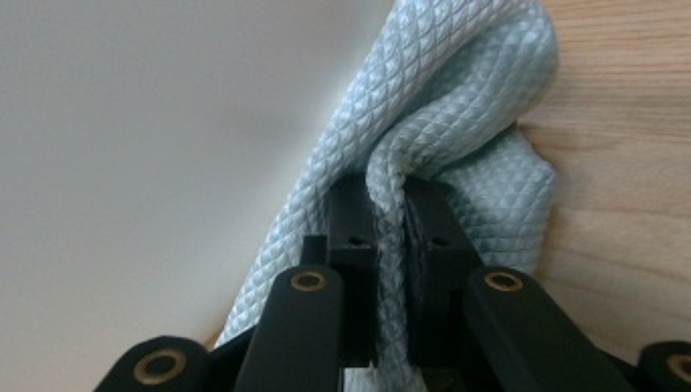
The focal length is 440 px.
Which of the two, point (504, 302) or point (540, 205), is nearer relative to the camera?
point (504, 302)

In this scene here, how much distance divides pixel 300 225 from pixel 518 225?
0.045 m

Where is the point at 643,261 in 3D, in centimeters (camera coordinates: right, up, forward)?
(6.2, -1.4, 9.2)

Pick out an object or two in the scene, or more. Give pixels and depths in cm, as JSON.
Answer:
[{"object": "pale blue cloth", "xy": [455, 104], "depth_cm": 9.3}]

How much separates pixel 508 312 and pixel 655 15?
3.72 inches

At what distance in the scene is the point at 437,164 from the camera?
98 millimetres

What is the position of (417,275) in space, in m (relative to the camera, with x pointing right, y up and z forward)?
(0.013, -0.014, 0.078)

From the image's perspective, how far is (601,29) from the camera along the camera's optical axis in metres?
0.116

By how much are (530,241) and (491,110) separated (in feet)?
0.091

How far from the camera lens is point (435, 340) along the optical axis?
0.077 metres

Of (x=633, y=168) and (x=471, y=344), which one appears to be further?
(x=633, y=168)

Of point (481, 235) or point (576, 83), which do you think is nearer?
point (481, 235)

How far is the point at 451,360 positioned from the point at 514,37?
64 mm

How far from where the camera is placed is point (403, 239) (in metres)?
0.089

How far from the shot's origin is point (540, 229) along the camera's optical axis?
3.46 inches

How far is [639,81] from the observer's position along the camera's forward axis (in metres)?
0.106

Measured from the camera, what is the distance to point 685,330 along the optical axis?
85 mm

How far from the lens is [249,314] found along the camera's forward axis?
98mm
